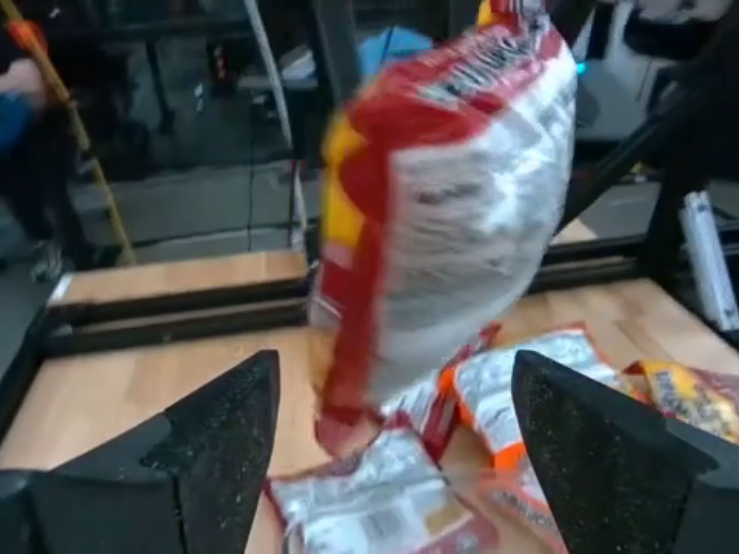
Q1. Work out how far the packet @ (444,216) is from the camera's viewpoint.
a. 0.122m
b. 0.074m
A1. a

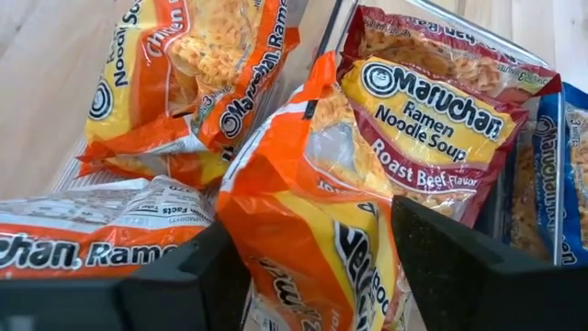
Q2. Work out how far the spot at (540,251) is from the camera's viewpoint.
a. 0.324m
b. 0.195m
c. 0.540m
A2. b

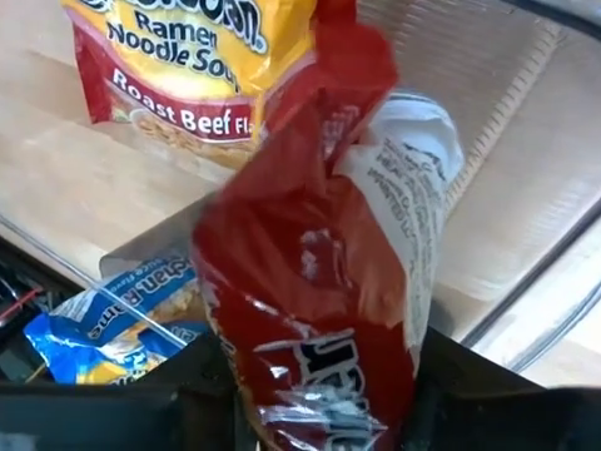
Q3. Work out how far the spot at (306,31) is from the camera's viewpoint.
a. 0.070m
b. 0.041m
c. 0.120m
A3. c

